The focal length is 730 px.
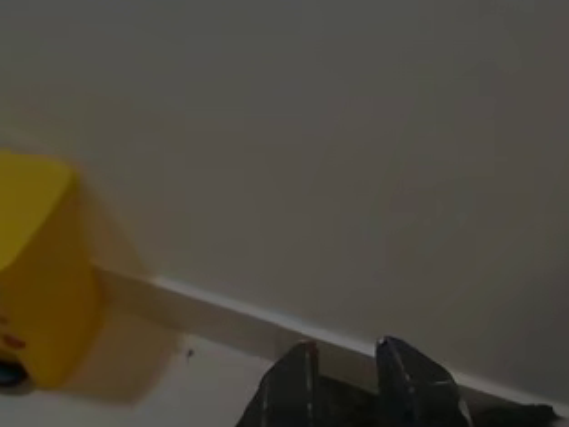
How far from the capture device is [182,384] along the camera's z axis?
982 mm

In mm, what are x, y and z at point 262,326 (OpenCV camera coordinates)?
(-28, 151, 956)

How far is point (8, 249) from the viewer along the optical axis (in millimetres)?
866

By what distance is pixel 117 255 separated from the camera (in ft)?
3.360

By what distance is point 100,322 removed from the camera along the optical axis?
1073 millimetres

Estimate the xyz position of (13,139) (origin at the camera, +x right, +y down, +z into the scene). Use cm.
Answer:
(-35.3, -9.5, 97.4)

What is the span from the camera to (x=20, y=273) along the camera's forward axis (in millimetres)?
874

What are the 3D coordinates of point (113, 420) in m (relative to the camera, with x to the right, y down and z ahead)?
(-0.227, 0.277, 0.948)

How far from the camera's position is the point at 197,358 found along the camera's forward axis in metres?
1.012

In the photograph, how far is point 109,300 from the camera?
1.093 meters

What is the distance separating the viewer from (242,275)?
0.925m

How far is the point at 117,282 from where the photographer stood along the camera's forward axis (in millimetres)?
1054
